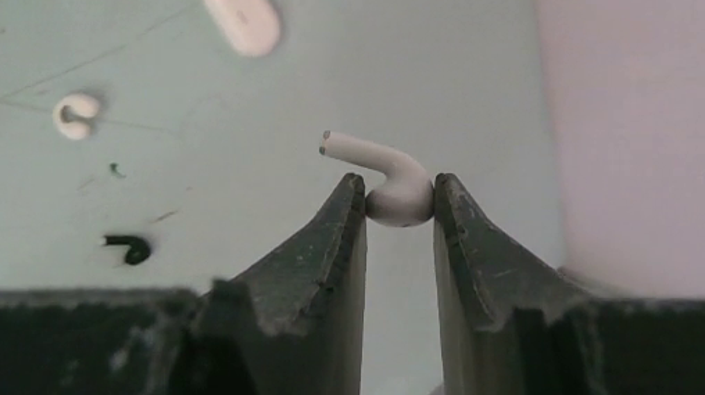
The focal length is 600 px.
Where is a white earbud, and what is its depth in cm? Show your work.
Pixel: (79, 103)
Edge pixels: (66, 136), (82, 93)
Span in pixels = √((82 − 66)² + (136 − 93)²) = 46 px
True span ≈ 2.7 cm
Depth = focal length × true span / span in pixels = 600 × 2.7 / 46 = 35.2 cm
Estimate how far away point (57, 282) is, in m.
0.36
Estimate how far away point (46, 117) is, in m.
0.34
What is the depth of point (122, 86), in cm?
37.1
